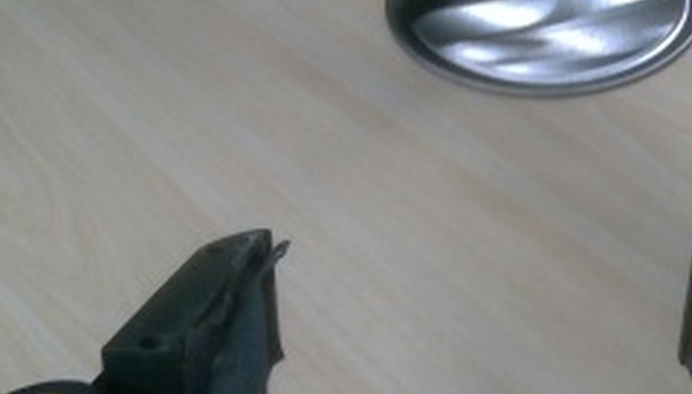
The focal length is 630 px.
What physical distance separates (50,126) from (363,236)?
16.0 cm

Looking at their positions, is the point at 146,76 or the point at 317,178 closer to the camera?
the point at 317,178

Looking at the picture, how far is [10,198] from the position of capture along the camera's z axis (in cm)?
27.2

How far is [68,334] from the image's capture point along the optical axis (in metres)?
0.223

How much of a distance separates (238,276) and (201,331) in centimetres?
1.5

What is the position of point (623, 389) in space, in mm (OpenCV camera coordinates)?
(81, 56, 172)

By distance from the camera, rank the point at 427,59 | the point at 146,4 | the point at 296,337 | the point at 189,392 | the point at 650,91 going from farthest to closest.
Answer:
the point at 146,4 > the point at 427,59 > the point at 650,91 > the point at 296,337 > the point at 189,392

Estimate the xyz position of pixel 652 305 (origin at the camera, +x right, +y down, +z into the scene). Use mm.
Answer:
(96, 34, 186)

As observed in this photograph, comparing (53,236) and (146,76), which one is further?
(146,76)

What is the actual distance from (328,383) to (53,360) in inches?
3.71

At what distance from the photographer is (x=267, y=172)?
25.4 cm

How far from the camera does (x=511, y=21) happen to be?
27.7 cm

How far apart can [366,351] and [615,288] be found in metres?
0.082

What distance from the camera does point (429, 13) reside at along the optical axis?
29.0 cm

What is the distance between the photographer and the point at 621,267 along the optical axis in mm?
197

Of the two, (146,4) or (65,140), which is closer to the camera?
(65,140)

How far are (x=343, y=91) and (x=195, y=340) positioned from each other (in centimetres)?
21.3

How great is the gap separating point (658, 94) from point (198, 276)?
0.218 metres

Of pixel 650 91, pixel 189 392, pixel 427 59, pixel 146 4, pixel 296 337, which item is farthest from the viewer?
pixel 146 4

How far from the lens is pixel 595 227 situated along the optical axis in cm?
20.8

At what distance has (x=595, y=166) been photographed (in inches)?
8.83

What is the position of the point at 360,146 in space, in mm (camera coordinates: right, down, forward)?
(7, -20, 253)

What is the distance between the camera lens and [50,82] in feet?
1.041
